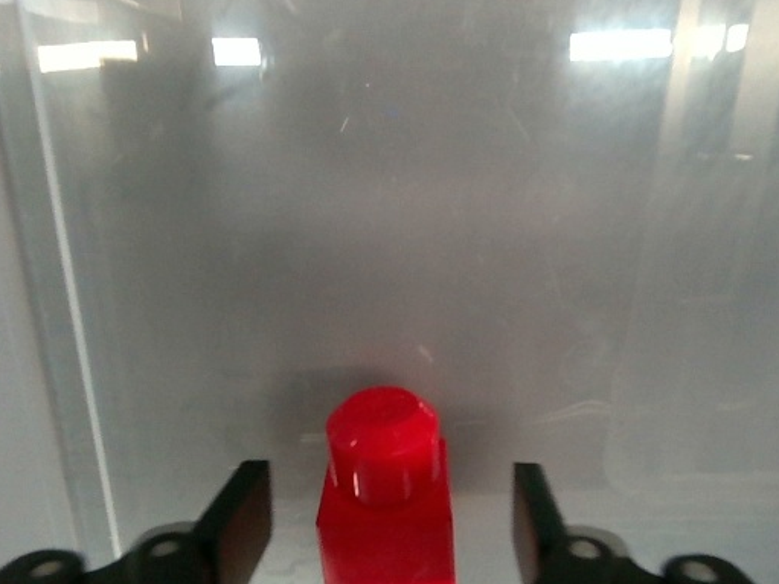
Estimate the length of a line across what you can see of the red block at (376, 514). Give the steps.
Actual size ≈ 3.0 cm
Edge pixels: (317, 518), (451, 510)
Size in pixels = √((451 − 317)² + (518 − 510)²) = 134 px
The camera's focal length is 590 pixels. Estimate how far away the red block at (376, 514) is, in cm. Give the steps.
Depth = focal length × actual size / size in pixels = 590 × 3.0 / 134 = 13.2 cm
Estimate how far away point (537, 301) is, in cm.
15.0
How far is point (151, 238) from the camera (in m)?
0.14
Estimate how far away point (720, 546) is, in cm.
17.9
